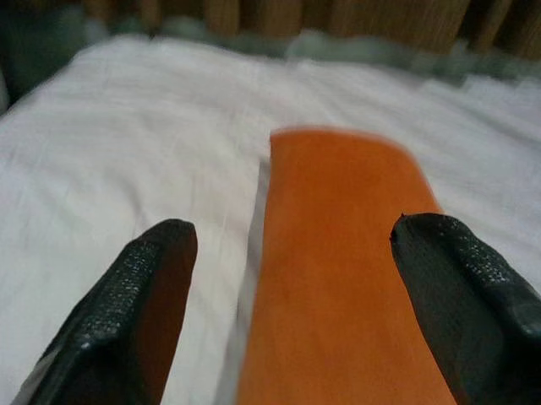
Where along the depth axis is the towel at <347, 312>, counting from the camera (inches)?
9.9 inches

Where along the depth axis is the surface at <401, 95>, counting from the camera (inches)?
33.4 inches

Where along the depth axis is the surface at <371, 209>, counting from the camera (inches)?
13.6 inches

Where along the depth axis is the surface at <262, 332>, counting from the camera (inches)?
10.3 inches

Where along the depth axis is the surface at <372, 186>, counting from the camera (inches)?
14.8 inches

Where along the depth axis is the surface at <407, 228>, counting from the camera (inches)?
3.7 inches

